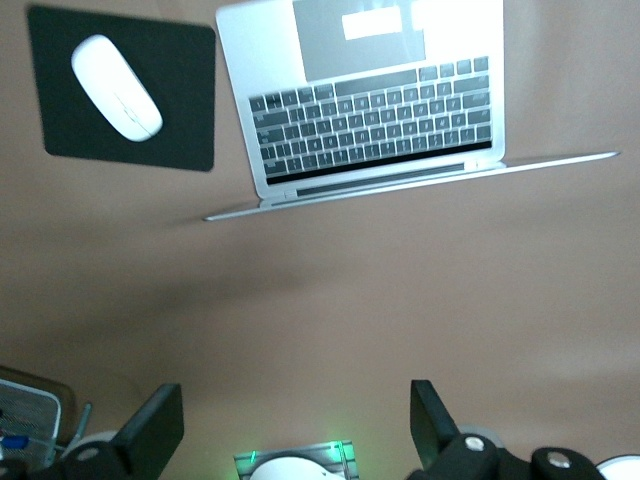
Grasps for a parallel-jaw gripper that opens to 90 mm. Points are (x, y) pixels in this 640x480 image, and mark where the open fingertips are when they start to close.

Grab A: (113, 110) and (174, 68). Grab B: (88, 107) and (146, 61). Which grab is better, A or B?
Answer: B

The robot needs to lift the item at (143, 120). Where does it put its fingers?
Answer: [[81, 89], [157, 82]]

